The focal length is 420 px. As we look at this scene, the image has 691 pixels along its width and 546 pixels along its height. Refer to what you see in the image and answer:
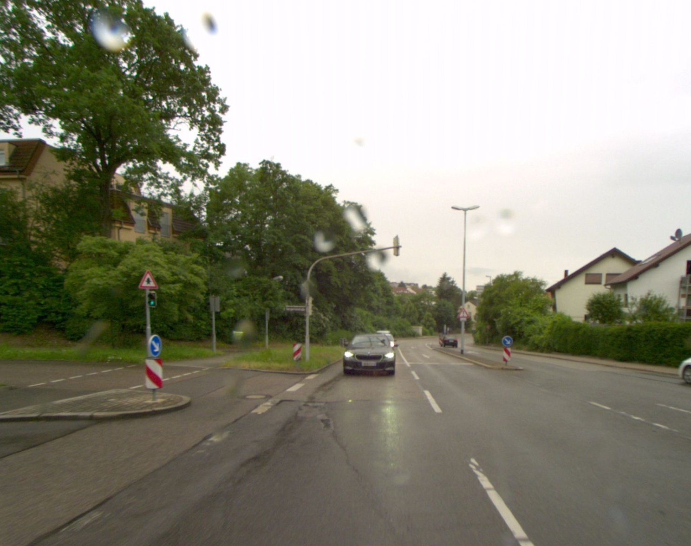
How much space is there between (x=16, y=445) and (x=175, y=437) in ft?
7.06

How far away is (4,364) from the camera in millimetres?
16028

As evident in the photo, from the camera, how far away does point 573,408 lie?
826 centimetres

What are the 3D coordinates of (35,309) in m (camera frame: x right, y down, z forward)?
(-17.86, 2.27, 25.35)

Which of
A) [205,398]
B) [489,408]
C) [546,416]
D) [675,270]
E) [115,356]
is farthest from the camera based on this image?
[675,270]

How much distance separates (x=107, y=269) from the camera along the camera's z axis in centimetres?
1896

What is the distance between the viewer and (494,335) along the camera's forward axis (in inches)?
2331

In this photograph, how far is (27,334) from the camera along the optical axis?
24.9 meters

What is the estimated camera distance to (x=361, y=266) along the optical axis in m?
48.6

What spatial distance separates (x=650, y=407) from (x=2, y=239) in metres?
40.6

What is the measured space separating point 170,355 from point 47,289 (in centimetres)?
1287

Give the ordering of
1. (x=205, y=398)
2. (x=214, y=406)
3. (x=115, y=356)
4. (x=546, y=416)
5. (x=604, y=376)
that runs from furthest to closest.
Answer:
(x=115, y=356) > (x=604, y=376) > (x=205, y=398) > (x=214, y=406) > (x=546, y=416)

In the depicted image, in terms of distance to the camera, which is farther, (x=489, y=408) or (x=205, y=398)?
(x=205, y=398)

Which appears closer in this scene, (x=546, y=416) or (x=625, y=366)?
(x=546, y=416)

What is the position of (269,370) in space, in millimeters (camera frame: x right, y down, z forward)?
(-2798, 3631, 15444)

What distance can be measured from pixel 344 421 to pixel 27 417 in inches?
222

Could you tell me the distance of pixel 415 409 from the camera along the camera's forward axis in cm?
840

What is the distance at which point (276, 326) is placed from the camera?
37.3 m

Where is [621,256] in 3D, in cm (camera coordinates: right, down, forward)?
(3509, -199, 5275)

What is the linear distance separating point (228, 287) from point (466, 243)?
19.3 meters

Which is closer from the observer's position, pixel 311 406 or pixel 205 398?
pixel 311 406

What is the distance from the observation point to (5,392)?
35.2 ft

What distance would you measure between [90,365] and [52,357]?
199 centimetres
